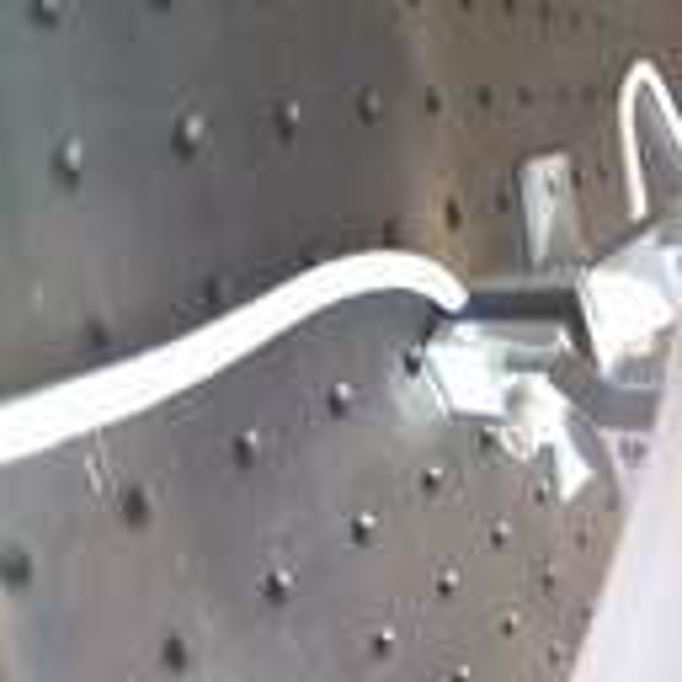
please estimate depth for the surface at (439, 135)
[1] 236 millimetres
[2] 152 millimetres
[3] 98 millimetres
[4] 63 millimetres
[2] 152 millimetres
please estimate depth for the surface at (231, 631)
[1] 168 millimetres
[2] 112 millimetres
[2] 112 millimetres
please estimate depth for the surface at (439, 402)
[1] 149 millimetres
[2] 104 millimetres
[1] 149 millimetres
